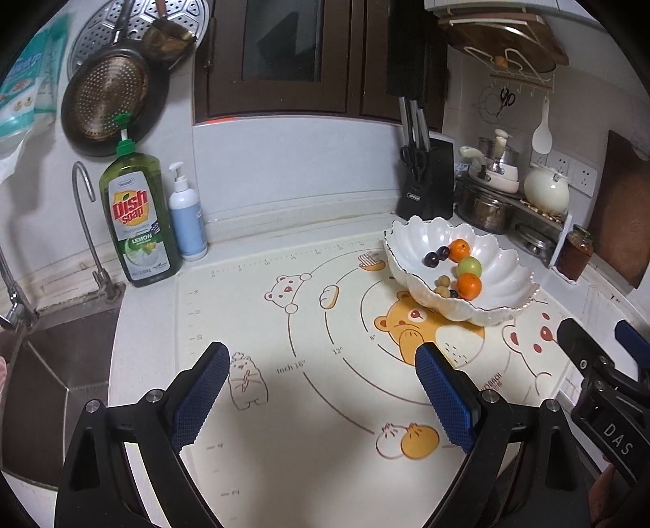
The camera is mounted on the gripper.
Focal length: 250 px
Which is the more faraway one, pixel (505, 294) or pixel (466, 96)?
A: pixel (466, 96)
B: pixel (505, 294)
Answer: A
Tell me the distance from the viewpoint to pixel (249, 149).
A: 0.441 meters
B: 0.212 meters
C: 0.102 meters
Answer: A
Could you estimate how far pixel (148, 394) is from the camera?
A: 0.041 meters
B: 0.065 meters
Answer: B
